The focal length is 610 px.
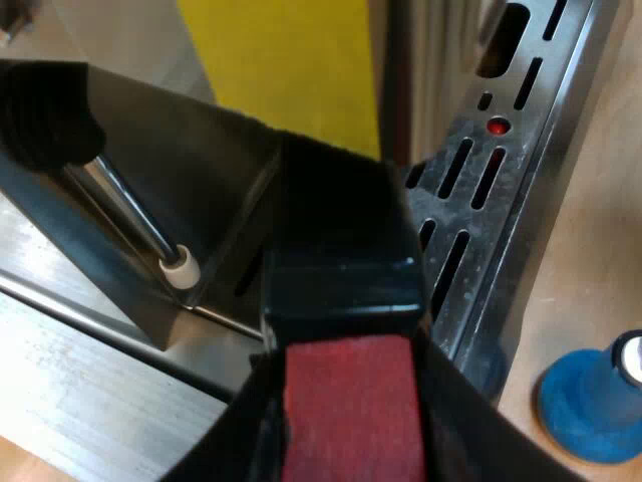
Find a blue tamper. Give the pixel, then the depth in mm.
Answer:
(592,397), 247 mm

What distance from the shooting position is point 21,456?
29.0 centimetres

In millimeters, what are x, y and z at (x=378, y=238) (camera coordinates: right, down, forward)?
(9, -3, 105)

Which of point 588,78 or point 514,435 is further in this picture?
point 588,78

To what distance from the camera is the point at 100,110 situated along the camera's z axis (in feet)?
0.578

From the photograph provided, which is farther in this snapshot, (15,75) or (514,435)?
(15,75)

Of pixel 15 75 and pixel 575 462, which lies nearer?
pixel 15 75

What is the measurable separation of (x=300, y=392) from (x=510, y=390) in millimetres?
212

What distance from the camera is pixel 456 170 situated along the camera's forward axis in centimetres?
28.1

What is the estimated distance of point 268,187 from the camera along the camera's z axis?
0.925 feet

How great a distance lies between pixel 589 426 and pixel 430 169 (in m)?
0.130

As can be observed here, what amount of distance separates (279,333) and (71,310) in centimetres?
19.6

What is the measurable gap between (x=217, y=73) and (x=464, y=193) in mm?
205

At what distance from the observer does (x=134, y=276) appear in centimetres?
22.1

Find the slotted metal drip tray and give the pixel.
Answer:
[482,181]

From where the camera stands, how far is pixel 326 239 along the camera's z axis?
10.6 centimetres

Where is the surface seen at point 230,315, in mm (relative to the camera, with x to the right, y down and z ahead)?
(-41, 25, 253)

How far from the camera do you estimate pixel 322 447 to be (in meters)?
0.092

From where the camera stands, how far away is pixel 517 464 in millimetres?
76
